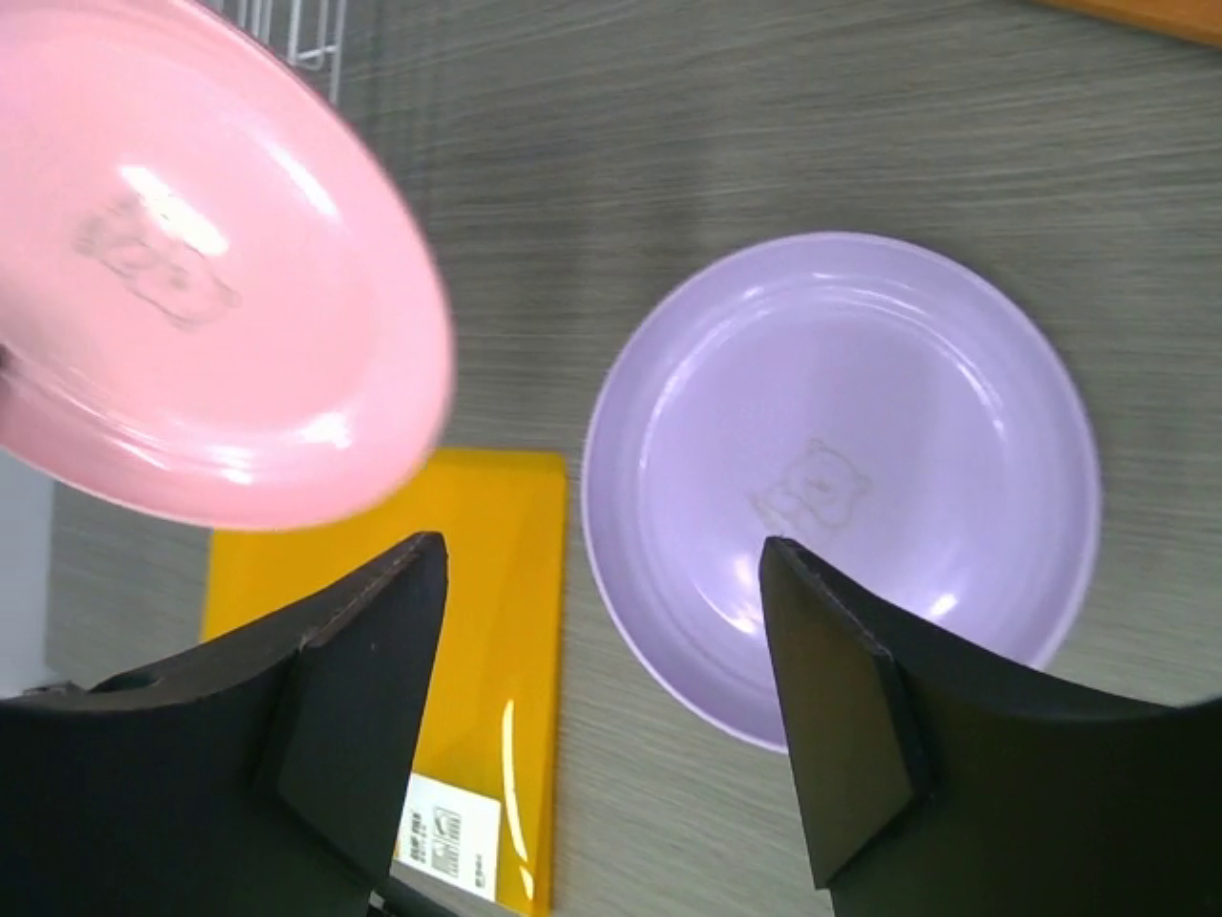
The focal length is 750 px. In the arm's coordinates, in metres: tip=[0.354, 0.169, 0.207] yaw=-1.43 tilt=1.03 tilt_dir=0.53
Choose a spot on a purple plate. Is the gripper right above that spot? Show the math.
Purple plate: pixel (841, 478)
Going straight down, the gripper lands at: (836, 520)
Offset right in the picture ≈ 0.002 m
Offset up in the picture ≈ 0.017 m
Picture right, in the arm's axes = (cos(yaw), sin(yaw)) = (cos(-1.43), sin(-1.43)) = (0.140, -0.990)
Picture up, in the arm's axes = (-sin(yaw), cos(yaw)) = (0.990, 0.140)
Move = offset right × picture right + offset up × picture up = 0.002 × (0.140, -0.990) + 0.017 × (0.990, 0.140) = (0.017, 0.000) m
New position = tip + move = (0.354, 0.169) + (0.017, 0.000) = (0.371, 0.169) m
Distance to move = √(0.017² + 0.000²) = 0.017 m
Lined up (within 0.02 m)? 0.017 < 0.02, so yes
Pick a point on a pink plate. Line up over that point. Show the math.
Pink plate: pixel (191, 268)
Going straight down, the gripper lands at: (836, 520)
Offset right in the picture ≈ -0.157 m
Offset up in the picture ≈ 0.082 m
Picture right, in the arm's axes = (cos(yaw), sin(yaw)) = (cos(-1.43), sin(-1.43)) = (0.140, -0.990)
Picture up, in the arm's axes = (-sin(yaw), cos(yaw)) = (0.990, 0.140)
Move = offset right × picture right + offset up × picture up = -0.157 × (0.140, -0.990) + 0.082 × (0.990, 0.140) = (0.059, 0.167) m
New position = tip + move = (0.354, 0.169) + (0.059, 0.167) = (0.413, 0.336) m
Distance to move = √(0.059² + 0.167²) = 0.177 m
Lined up to begin with (within 0.02 m)? 0.177 ≥ 0.02, so no
